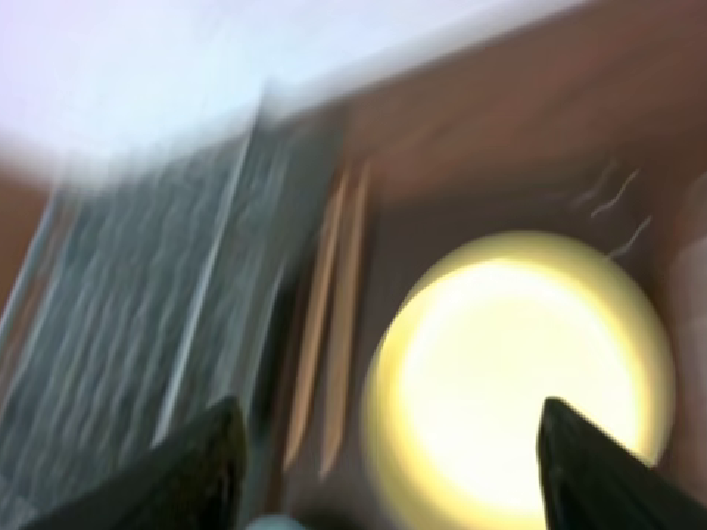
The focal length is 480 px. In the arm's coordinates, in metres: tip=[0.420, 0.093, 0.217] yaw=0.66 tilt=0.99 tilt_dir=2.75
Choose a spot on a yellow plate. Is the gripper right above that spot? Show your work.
Yellow plate: at (526, 324)
Spot straight below the gripper: (630, 453)
Error right in the image ~ -0.048 m
Error up in the image ~ 0.078 m
Image right, in the arm's axes = (cos(yaw), sin(yaw)) = (cos(0.66), sin(0.66)) = (0.790, 0.613)
Image up, in the arm's axes = (-sin(yaw), cos(yaw)) = (-0.613, 0.790)
Move = error right * image right + error up * image up = -0.048 * (0.790, 0.613) + 0.078 * (-0.613, 0.790) = (-0.086, 0.032) m
Target = tip + move = (0.420, 0.093) + (-0.086, 0.032) = (0.334, 0.125) m
Distance to move = sqrt((-0.086)**2 + 0.032**2) = 0.092 m
Lined up (within 0.02 m)? 0.092 >= 0.02, so no
